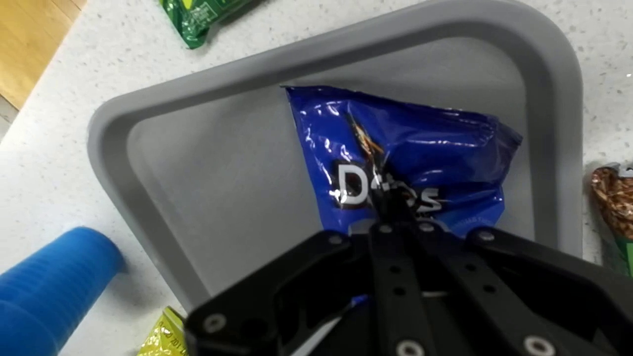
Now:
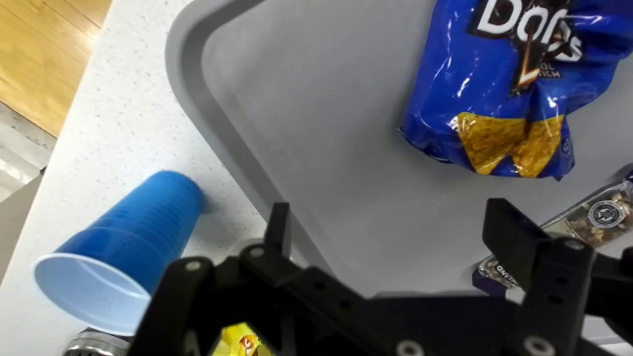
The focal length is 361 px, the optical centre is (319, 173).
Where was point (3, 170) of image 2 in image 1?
out of view
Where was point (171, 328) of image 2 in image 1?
on the gripper
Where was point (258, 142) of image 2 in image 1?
[178, 223]
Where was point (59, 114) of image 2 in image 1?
hidden
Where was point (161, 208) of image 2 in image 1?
[65, 276]
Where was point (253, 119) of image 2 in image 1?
[174, 204]
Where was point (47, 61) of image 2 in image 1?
[30, 41]
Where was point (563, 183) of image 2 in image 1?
hidden
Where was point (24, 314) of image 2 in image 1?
out of view
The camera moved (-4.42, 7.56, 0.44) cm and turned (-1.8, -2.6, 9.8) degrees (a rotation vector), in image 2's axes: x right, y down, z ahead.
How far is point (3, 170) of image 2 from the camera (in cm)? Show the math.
Match in image 1: out of view, so can't triangulate
Depth by eye ≈ 165.2 cm
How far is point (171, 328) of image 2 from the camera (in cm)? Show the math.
Match in image 1: it moves with the camera, so can't triangulate
Depth by eye ≈ 8.1 cm
